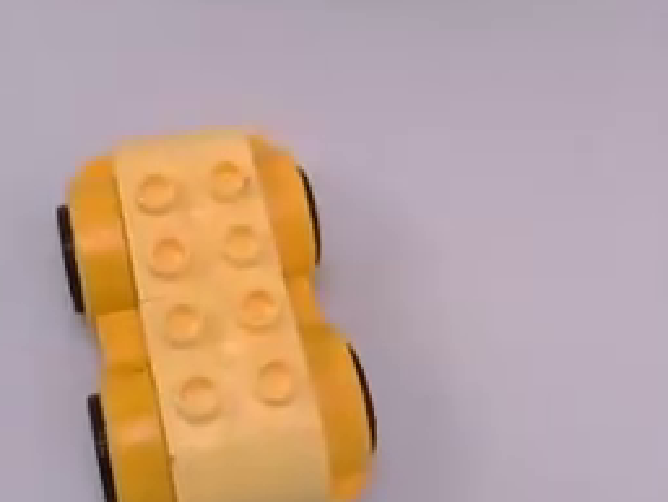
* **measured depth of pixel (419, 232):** 274 millimetres
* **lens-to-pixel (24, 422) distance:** 239 millimetres
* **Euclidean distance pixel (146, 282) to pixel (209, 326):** 17 millimetres
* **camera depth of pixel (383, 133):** 285 millimetres
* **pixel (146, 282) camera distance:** 216 millimetres
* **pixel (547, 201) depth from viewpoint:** 283 millimetres
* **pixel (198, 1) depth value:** 296 millimetres
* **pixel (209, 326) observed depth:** 213 millimetres
